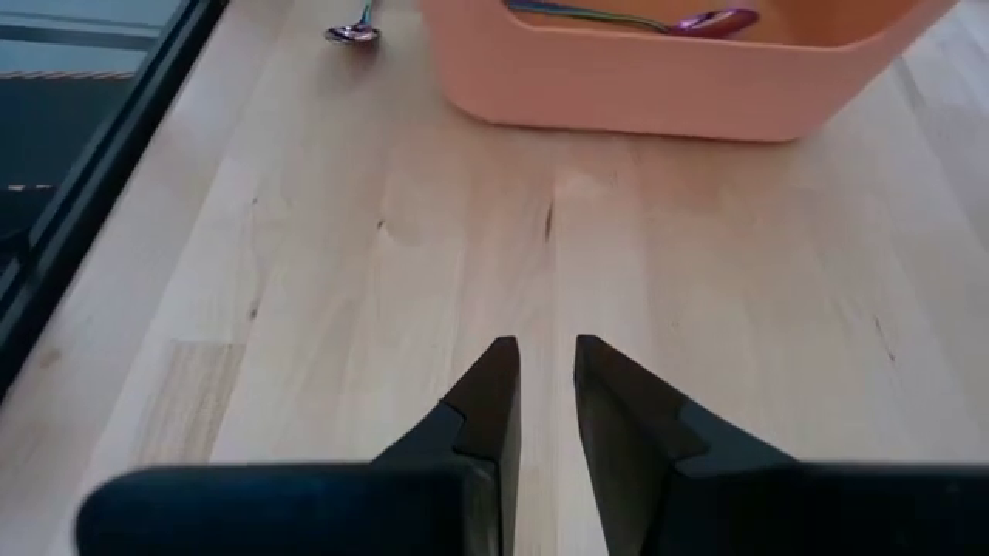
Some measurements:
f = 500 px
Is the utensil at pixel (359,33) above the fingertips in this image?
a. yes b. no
a
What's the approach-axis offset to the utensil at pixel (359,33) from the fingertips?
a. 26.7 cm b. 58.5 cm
a
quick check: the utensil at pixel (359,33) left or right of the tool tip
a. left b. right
a
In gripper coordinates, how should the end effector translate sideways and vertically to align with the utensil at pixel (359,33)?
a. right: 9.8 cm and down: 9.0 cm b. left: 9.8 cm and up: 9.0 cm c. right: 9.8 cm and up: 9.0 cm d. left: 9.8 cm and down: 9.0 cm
b
